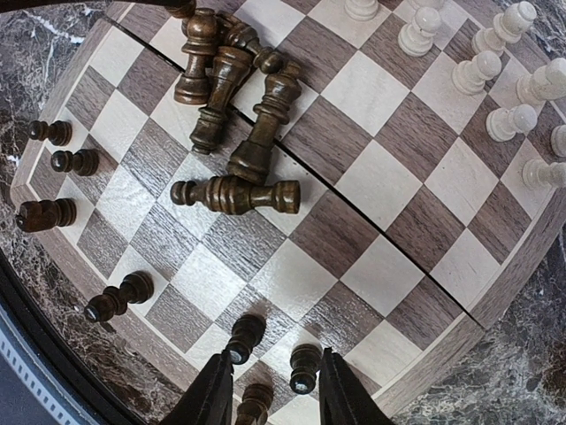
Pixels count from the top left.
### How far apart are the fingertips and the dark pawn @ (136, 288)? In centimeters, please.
About 8.5 centimeters from the dark pawn @ (136, 288).

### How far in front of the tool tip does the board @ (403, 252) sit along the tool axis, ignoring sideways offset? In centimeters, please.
4.7 centimeters.

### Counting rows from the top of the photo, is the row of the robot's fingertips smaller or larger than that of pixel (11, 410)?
The row number is smaller for the robot's fingertips.

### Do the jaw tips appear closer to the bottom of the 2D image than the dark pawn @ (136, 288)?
Yes.

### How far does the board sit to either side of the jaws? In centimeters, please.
Something like 5.8 centimeters right.

